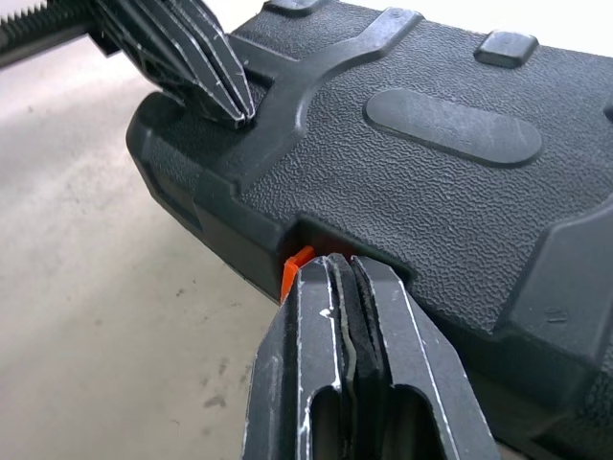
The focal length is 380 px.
> Between pixel (493, 303) and pixel (189, 35), which is at greater depth? Answer in a sentence.
The farther one is pixel (189, 35).
> From the camera's point of view, is pixel (191, 111) more than 6 cm away? Reply YES or NO.
YES
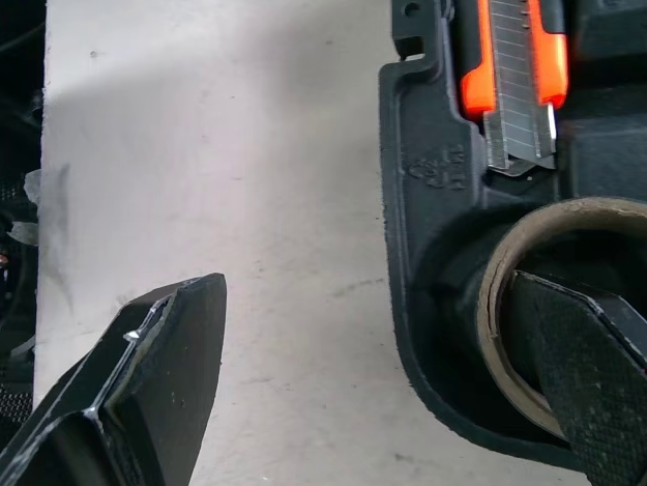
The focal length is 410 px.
> Between pixel (114, 58) and the utility knife at (513, 87), which is at greater depth? Answer in a sentence.
The farther one is pixel (114, 58).
> From the camera's point of view, is pixel (50, 54) more than 12 cm away? Reply YES or NO.
YES
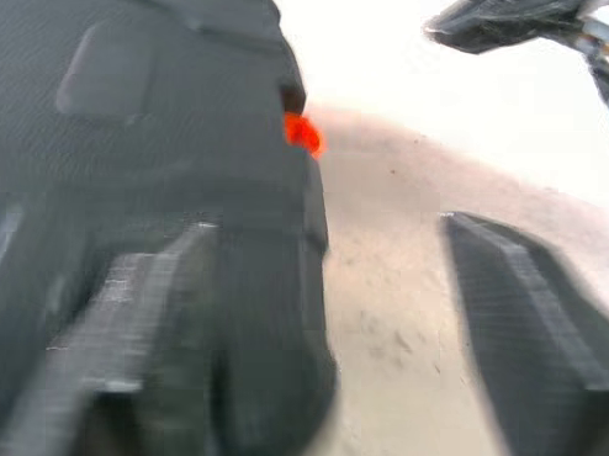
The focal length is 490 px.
> Between pixel (149, 279) and pixel (338, 256), which is at greater depth? Answer in a sentence.
The farther one is pixel (338, 256).
> From the camera's point of view, is pixel (474, 355) more than 22 cm away? Reply YES or NO.
NO
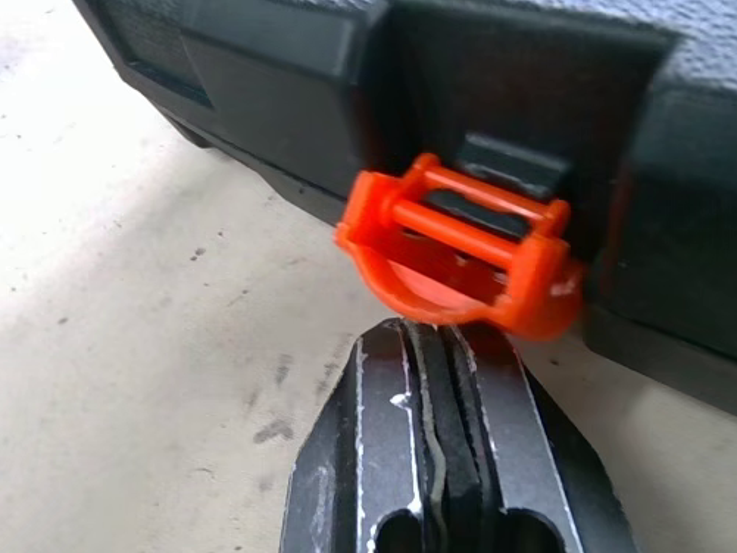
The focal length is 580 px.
> Between pixel (96, 165) and pixel (399, 33), which is at greater depth? Answer in a sentence.
The farther one is pixel (96, 165).
> From the camera's point of view, is the orange latch at (467, 250) more than 3.7 cm away? Reply YES or NO.
YES
